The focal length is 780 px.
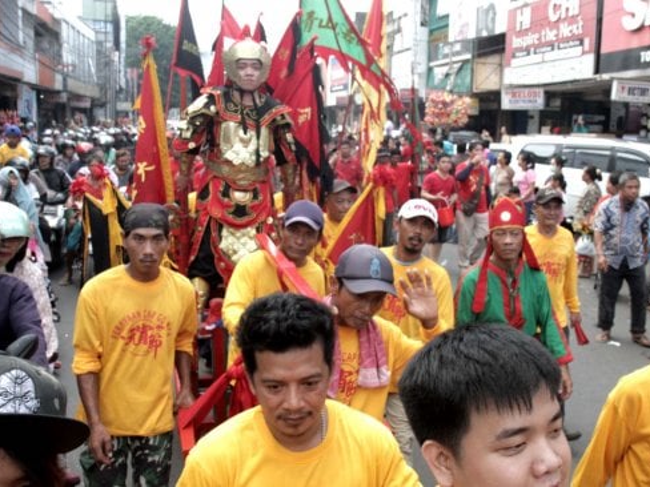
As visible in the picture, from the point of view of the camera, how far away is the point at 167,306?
3.64 m

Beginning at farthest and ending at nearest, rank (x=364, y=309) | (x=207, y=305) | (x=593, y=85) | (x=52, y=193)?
(x=593, y=85), (x=52, y=193), (x=207, y=305), (x=364, y=309)

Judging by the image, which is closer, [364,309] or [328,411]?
[328,411]

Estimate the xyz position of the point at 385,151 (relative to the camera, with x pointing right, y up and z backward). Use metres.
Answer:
(1.10, 1.69, -14.20)

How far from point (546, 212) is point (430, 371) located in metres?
4.77

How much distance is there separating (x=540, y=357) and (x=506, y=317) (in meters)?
2.89

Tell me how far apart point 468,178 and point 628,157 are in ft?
19.0

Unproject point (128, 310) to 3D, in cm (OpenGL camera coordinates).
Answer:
(-90, -31, -354)

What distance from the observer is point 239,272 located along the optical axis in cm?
405

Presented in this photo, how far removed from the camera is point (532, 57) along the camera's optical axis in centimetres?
2577

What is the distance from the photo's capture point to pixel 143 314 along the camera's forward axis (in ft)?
11.7

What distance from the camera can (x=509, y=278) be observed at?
4613mm

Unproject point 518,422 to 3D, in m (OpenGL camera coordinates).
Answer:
(0.40, -0.37, -1.62)

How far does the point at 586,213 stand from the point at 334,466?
10.1m

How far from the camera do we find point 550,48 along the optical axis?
24.4 metres

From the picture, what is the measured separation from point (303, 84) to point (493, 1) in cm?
2381

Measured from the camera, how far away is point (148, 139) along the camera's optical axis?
6012 mm

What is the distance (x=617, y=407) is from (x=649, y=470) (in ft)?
0.80

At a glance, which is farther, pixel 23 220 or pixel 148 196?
pixel 148 196

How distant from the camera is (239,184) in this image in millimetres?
5934

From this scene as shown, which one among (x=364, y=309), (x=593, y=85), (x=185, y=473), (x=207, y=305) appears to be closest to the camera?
(x=185, y=473)

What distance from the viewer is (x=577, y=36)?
2283 centimetres

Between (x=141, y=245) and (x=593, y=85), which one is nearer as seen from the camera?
(x=141, y=245)
